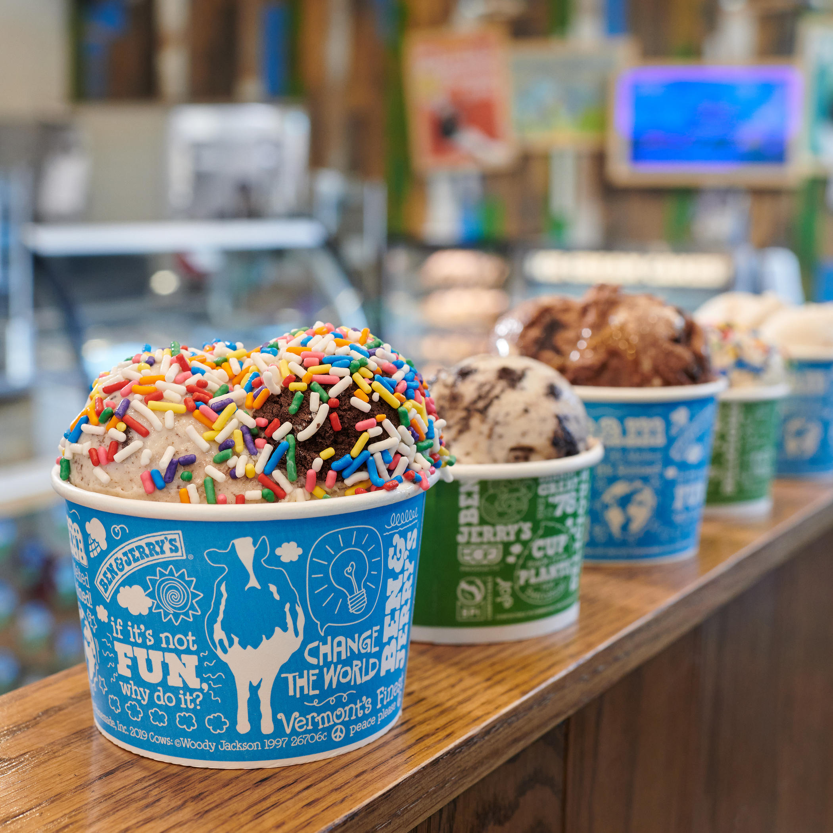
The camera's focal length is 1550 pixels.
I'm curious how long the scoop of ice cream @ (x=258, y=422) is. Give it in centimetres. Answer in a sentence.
It comes to about 9.5 centimetres.
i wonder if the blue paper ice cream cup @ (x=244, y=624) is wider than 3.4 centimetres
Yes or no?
yes
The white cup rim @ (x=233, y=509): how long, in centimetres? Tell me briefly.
Maybe 9.5 centimetres.
